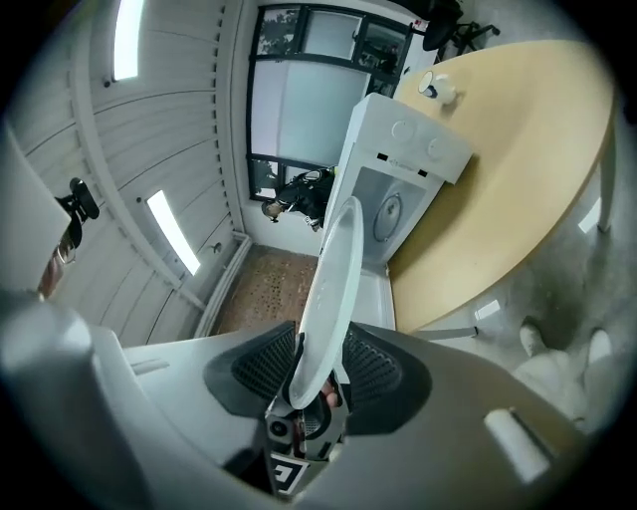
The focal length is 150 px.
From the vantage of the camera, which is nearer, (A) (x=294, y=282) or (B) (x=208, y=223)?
(B) (x=208, y=223)

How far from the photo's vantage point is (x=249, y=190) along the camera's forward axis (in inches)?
110.65

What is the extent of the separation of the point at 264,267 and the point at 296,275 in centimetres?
72.4

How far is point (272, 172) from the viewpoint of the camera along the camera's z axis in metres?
2.518

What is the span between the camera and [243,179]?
97.68 inches

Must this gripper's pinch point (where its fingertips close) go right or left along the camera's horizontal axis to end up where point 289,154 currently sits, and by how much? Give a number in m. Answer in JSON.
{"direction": "left", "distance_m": 0.502}

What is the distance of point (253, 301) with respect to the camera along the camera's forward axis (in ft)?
8.831

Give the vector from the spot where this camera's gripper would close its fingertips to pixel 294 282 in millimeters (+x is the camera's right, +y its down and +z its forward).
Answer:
(-523, 576, 2988)

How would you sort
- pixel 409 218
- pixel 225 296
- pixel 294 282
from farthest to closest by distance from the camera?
pixel 294 282 > pixel 225 296 > pixel 409 218

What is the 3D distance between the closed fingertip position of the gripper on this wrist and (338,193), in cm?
32.5

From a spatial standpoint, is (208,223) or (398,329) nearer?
(398,329)

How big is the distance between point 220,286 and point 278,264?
4.200 feet

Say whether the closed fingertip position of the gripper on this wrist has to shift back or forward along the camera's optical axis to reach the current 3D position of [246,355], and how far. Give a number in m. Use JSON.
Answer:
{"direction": "back", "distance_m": 0.053}

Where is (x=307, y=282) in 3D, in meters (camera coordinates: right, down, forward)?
(-0.261, 0.635, 3.142)

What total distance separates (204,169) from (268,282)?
2.321 meters

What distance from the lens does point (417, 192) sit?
354 mm

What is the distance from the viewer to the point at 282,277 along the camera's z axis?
311.7 centimetres

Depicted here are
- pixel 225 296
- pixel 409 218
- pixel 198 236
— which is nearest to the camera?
pixel 409 218

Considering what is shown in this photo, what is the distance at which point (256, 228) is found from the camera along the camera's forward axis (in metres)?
3.227

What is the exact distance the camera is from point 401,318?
387 millimetres

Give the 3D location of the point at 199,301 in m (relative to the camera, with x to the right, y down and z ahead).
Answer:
(-1.908, 0.779, 1.965)

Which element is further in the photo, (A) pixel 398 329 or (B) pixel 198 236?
(B) pixel 198 236

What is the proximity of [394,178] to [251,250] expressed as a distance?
11.358ft

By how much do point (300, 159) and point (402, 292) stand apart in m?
2.605

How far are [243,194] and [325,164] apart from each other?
166.1 centimetres

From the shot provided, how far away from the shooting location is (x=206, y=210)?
208.3 cm

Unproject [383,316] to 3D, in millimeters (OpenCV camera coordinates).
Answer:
(187, 186, 399)
